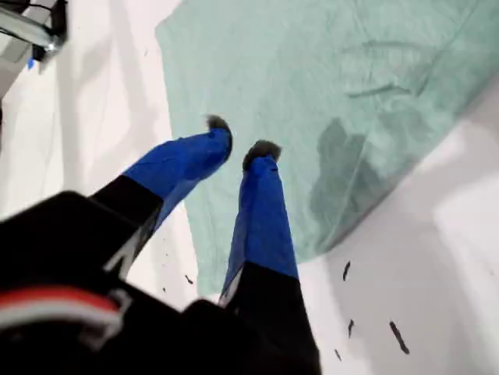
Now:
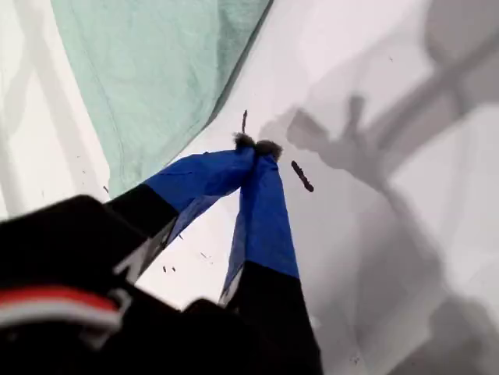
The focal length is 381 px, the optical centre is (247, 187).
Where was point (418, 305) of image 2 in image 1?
out of view
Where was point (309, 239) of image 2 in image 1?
out of view
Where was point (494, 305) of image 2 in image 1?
out of view
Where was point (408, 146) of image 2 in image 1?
out of view
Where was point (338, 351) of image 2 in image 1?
out of view
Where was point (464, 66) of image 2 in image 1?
out of view
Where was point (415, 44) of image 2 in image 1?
out of view
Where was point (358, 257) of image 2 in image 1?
out of view
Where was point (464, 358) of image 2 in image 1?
out of view
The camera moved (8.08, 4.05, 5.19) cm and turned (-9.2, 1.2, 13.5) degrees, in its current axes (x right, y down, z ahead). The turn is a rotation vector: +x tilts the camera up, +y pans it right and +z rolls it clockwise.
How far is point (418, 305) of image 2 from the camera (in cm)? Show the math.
In image 1: out of view, so can't triangulate
Depth by eye ≈ 15.7 cm
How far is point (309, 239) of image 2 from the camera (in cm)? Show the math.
In image 1: out of view, so can't triangulate
Depth by eye ≈ 18.5 cm
